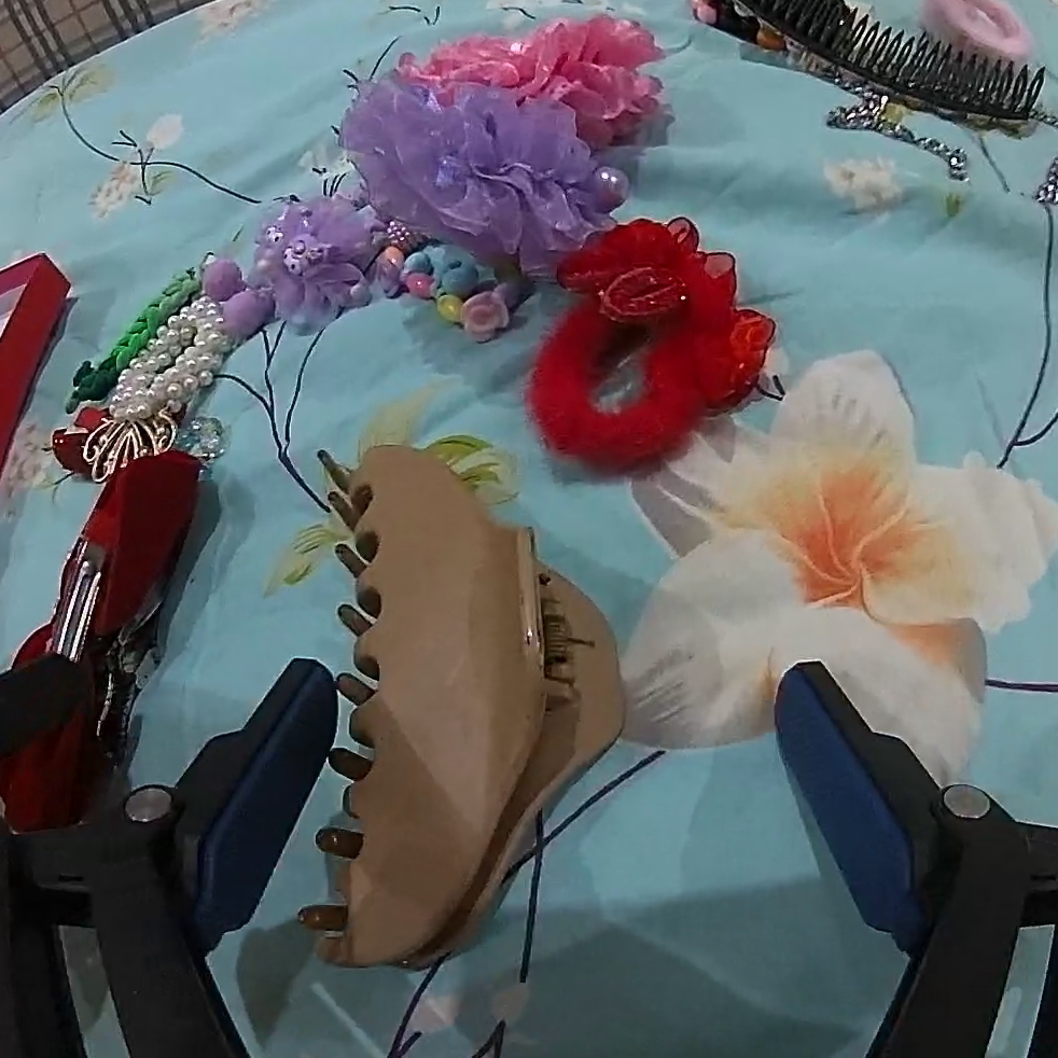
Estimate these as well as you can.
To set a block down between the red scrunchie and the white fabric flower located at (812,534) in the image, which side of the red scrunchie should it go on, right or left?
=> right
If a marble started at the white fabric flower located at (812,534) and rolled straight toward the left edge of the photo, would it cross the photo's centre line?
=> yes
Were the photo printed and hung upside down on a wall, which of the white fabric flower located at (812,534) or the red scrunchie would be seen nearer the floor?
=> the red scrunchie
